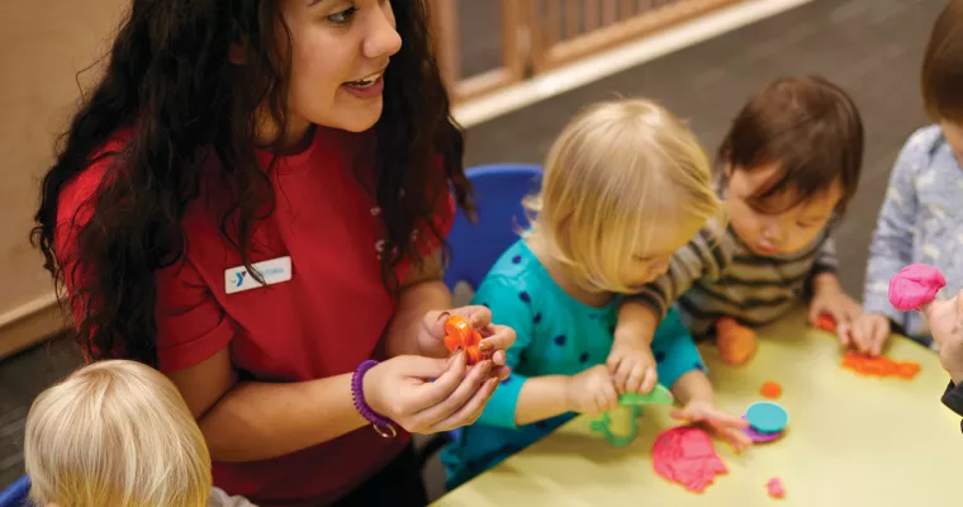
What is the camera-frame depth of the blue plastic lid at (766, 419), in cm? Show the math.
Edge pixels: (744, 417), (789, 417)
True size across the view ≈ 5.8 cm
Apparent size = 789 - 744 = 45 px
Focal length ≈ 910 px
Distance = focal length * true size / apparent size = 910 * 5.8 / 45 = 117.3 cm
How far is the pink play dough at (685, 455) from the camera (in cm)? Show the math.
Edge pixels: (652, 468), (728, 468)
True size across the view ≈ 9.3 cm
Apparent size = 728 - 652 = 76 px
Distance = focal length * true size / apparent size = 910 * 9.3 / 76 = 111.4 cm
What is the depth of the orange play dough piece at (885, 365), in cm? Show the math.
Edge pixels: (841, 360), (920, 371)
True size across the view ≈ 11.1 cm
Apparent size = sqrt((920 - 841)^2 + (371 - 360)^2) = 80 px
Distance = focal length * true size / apparent size = 910 * 11.1 / 80 = 126.3 cm
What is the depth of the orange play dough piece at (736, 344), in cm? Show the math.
Edge pixels: (731, 318), (731, 366)
True size across the view ≈ 6.9 cm
Apparent size = 366 - 318 = 48 px
Distance = focal length * true size / apparent size = 910 * 6.9 / 48 = 130.8 cm
